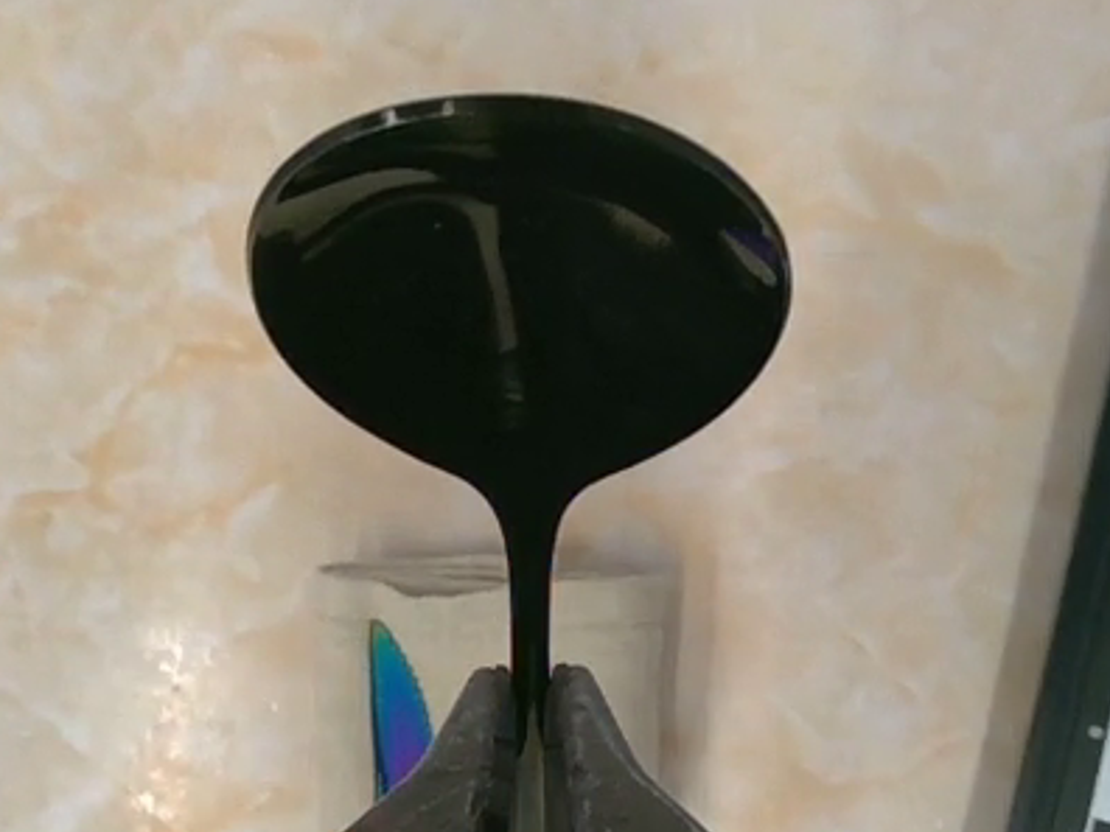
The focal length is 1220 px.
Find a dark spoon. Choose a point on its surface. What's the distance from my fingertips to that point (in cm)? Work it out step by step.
Where the fingertips would meet: at (537, 691), depth: about 14.9 cm
Dark spoon: at (514, 261), depth: about 11.7 cm
Ahead = object depth - fingertip depth = 11.7 - 14.9 = -3.2 cm
Right of the fingertips: about -0.1 cm
Down from the fingertips: about -4.6 cm
Straight-line distance = sqrt(ahead^2 + right^2 + down^2) = sqrt((-3.2)^2 + (-0.1)^2 + (-4.6)^2) = 5.6 cm
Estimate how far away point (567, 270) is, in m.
0.118
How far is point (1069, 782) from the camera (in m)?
0.258
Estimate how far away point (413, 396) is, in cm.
12.7
